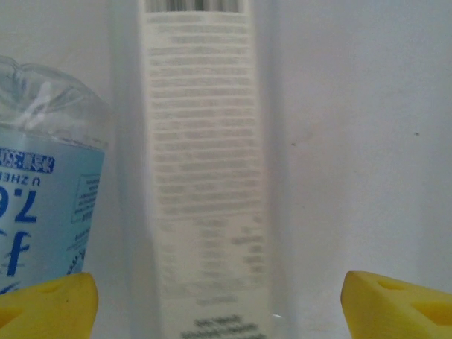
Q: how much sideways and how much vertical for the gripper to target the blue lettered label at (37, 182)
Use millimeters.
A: left by 52 millimetres, up by 35 millimetres
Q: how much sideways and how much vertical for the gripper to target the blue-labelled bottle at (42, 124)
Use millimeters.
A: left by 50 millimetres, up by 50 millimetres
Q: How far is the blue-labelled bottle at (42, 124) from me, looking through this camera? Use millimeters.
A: about 82 millimetres
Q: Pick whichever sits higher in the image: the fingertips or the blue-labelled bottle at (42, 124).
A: the blue-labelled bottle at (42, 124)
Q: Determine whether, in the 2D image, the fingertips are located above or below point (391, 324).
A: above
